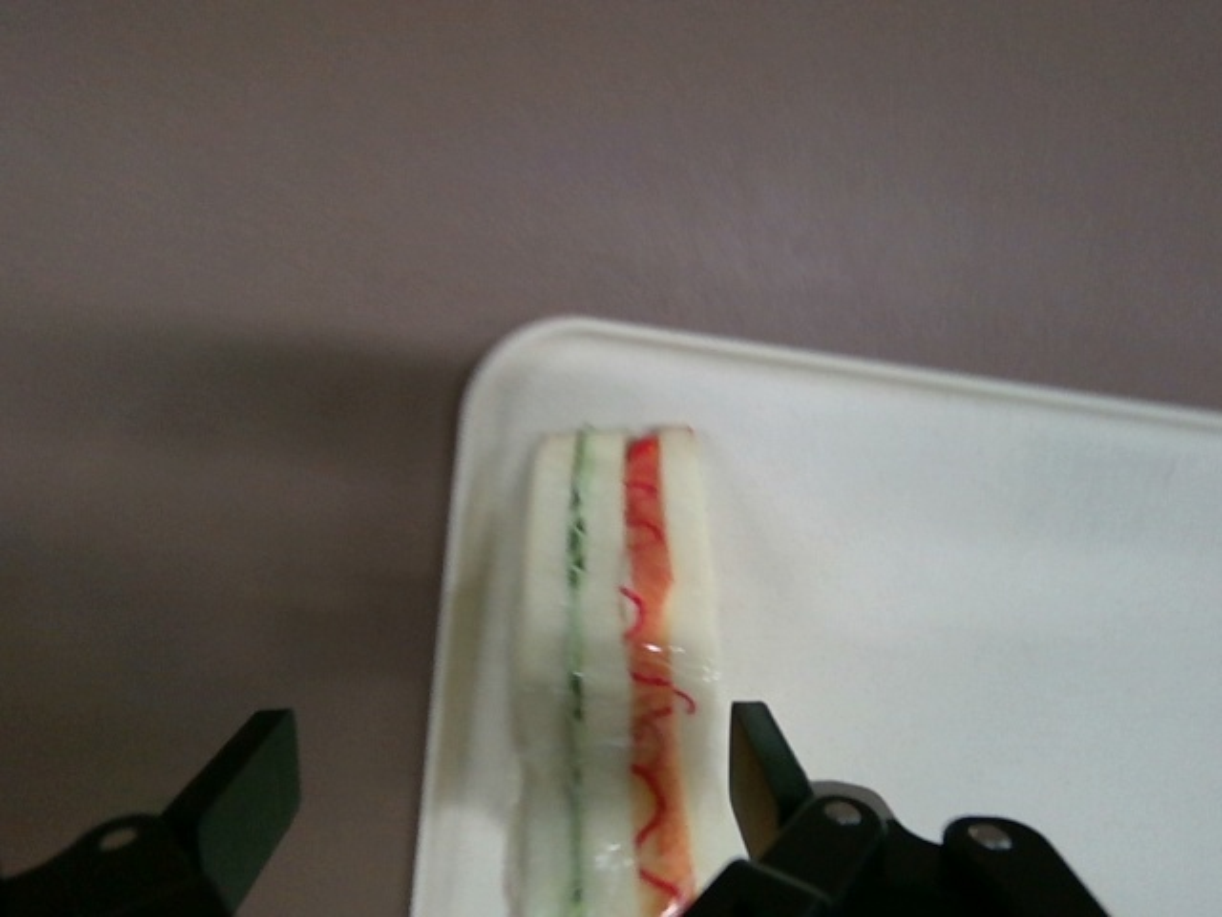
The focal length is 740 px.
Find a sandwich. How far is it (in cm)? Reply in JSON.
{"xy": [611, 631], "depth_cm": 18.3}
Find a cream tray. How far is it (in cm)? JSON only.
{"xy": [955, 575], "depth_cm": 24.8}
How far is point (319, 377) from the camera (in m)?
0.229
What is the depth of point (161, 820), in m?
0.111
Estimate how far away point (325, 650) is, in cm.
24.6
